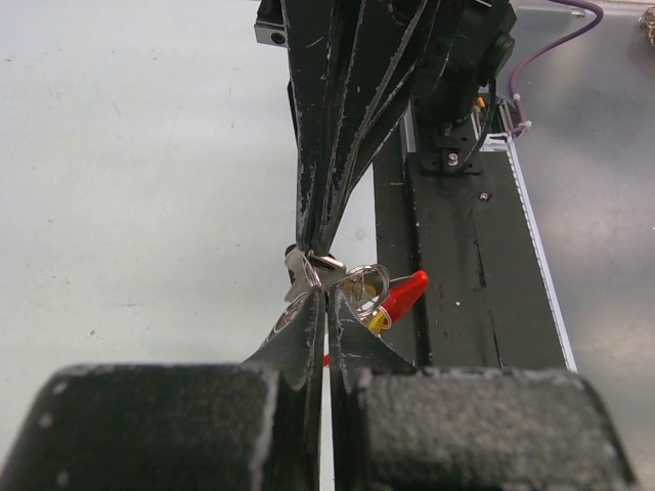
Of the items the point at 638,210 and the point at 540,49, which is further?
the point at 540,49

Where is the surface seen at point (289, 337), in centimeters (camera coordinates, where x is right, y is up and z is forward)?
(-1.0, -2.1, 9.7)

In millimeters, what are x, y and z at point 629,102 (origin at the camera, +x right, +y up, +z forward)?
(398, 194, 527)

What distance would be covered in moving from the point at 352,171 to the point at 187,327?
0.261 meters

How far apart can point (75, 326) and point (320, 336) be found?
327 mm

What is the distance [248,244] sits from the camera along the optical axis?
1.284 ft

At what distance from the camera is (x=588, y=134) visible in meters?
0.493

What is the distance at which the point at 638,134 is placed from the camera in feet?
1.629

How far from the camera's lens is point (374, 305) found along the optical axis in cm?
16.4

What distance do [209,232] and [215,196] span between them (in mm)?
44

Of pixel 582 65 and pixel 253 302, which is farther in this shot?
pixel 582 65

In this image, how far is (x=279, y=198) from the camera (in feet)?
1.381

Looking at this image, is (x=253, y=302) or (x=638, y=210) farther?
(x=638, y=210)

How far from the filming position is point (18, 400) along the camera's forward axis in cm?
31.0

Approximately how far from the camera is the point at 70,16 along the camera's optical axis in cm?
55.9

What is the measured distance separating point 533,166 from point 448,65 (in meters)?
0.161

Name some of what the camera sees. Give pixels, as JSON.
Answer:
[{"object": "keyring", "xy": [405, 292]}]

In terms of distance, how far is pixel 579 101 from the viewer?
1.717ft
